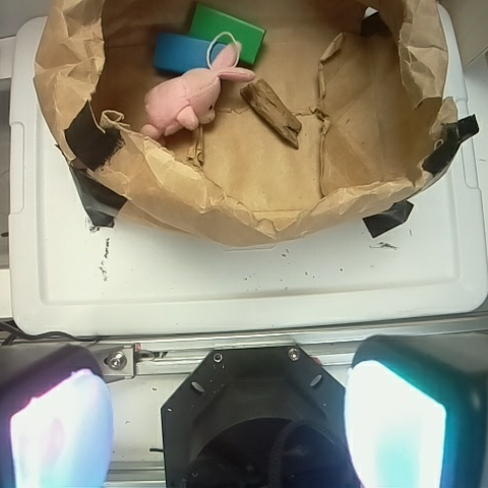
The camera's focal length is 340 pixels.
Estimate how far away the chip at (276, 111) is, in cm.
28.6
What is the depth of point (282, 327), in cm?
28.0
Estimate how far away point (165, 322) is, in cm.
28.1
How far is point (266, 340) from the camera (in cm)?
27.9
